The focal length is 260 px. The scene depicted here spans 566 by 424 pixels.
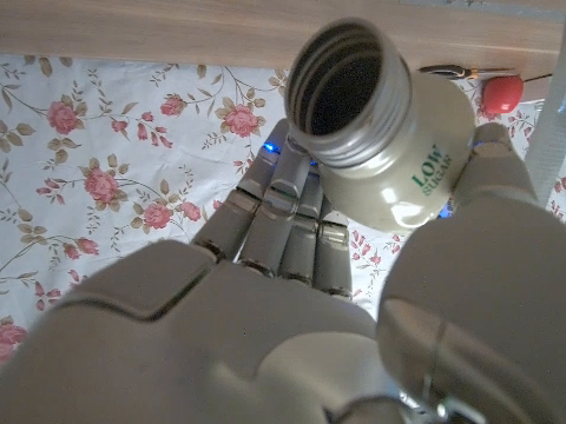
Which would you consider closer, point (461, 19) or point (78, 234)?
point (461, 19)

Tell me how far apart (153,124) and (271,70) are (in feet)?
0.779

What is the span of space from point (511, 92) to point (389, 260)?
0.428 m

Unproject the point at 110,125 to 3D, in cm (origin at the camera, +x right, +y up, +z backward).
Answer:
(-30.4, 14.1, -48.6)

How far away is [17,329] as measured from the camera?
53.7 cm

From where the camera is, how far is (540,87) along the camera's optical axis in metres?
0.562

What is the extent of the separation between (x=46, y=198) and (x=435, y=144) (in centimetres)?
62.6

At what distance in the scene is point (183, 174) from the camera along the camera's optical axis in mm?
519

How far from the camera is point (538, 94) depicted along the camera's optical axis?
0.568 m

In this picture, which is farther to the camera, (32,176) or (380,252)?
(380,252)

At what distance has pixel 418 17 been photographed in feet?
1.026

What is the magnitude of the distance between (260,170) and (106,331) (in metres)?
0.086

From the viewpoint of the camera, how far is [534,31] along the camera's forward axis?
0.345 m

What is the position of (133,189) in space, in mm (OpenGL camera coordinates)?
(-280, 39, -512)

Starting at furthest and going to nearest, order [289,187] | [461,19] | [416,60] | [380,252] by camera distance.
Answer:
1. [380,252]
2. [416,60]
3. [461,19]
4. [289,187]

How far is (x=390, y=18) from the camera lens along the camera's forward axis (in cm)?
31.8

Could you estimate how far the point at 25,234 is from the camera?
0.503 meters
